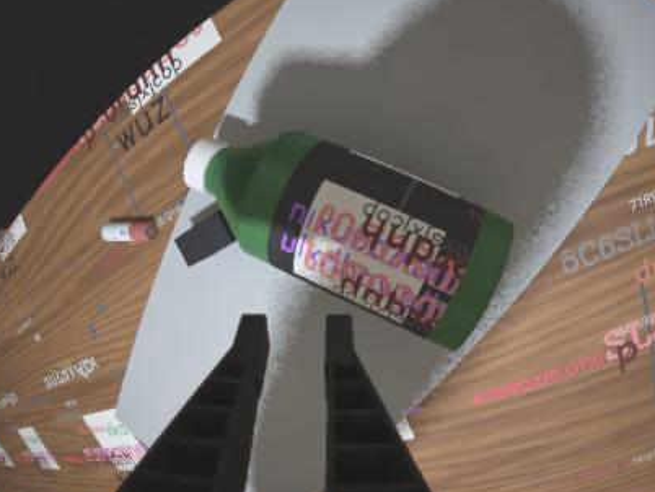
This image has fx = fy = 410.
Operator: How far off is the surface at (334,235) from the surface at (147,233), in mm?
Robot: ~168 mm
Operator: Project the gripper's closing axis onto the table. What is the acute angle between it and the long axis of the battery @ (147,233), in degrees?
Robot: ~3 degrees
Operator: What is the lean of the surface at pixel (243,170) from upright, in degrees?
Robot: ~49 degrees
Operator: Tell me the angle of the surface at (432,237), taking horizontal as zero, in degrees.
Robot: ~33 degrees
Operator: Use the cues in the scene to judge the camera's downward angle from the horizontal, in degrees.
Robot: ~66 degrees
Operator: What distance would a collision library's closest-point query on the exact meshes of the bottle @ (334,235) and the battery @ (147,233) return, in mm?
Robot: ~73 mm
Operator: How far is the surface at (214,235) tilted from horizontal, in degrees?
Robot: ~0 degrees
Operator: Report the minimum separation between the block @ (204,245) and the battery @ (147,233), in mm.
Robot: ~36 mm
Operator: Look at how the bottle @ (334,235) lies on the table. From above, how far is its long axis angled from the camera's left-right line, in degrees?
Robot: ~20 degrees
